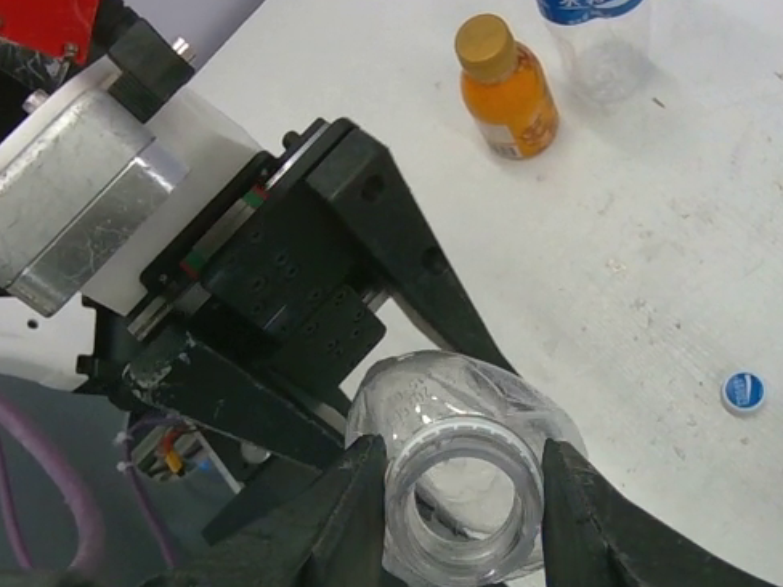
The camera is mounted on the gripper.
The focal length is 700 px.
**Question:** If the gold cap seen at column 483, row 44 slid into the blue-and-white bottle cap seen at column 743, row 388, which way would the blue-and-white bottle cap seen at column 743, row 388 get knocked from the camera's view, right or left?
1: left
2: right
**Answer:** 2

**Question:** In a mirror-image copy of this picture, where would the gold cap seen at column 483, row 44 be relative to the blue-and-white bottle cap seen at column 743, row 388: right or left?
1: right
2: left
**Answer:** 1

